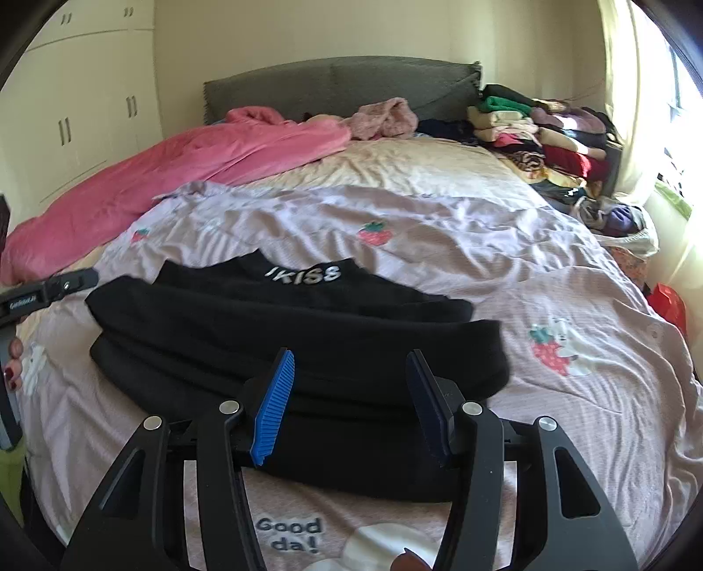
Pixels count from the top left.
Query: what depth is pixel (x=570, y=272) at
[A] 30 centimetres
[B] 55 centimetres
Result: A
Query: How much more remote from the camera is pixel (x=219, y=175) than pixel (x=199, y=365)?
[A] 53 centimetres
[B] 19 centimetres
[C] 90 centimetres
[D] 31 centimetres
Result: A
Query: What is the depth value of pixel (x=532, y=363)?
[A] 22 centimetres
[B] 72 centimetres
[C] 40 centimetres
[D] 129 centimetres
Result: A
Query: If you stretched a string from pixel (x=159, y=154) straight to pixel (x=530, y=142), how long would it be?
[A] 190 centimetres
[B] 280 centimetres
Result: A
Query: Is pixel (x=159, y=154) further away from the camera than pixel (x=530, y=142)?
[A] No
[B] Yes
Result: A
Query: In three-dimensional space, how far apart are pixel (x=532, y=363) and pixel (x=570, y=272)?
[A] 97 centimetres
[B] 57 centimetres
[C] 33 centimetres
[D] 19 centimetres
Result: D
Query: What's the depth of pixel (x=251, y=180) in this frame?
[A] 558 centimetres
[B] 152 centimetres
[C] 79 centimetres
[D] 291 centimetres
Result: C
